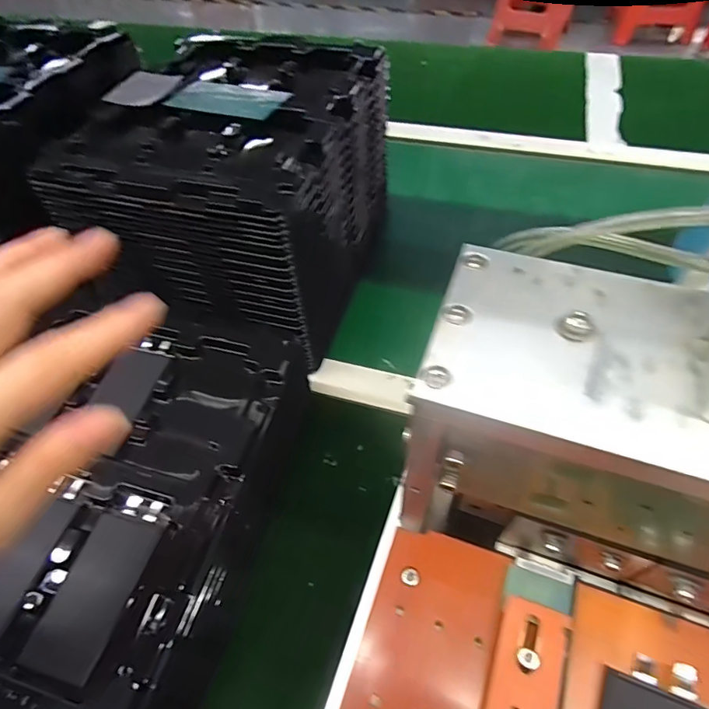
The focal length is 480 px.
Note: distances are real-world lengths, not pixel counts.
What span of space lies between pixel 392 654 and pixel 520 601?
2.65 inches

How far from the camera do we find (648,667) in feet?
0.72

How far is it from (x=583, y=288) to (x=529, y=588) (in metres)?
0.15

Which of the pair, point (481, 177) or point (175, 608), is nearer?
point (175, 608)

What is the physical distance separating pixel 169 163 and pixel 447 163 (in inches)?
14.59

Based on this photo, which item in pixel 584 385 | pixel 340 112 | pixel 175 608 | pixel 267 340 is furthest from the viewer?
pixel 340 112

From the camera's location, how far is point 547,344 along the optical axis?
17.3 cm

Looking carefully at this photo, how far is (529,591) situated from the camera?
235mm

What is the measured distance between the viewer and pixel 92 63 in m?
0.49

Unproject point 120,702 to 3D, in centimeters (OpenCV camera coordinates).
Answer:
(-11.7, 17.4, 23.7)

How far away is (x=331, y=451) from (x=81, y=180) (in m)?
0.29

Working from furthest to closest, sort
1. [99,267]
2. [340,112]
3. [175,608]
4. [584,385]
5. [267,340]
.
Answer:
[340,112], [267,340], [175,608], [99,267], [584,385]

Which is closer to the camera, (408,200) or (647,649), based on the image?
(647,649)

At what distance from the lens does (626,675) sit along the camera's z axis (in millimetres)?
219

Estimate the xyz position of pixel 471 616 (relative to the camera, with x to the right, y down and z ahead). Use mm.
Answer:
(59, 132, 240)

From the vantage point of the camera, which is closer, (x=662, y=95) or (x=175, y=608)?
(x=175, y=608)

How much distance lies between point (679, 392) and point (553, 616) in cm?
13.3

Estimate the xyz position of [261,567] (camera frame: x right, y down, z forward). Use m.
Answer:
(-0.069, 0.158, 0.352)

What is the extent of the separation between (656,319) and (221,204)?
0.27 meters

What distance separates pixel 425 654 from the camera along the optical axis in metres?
0.23

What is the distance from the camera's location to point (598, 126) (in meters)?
0.69

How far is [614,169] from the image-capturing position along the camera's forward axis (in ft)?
1.95

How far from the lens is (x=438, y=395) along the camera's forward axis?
0.16m
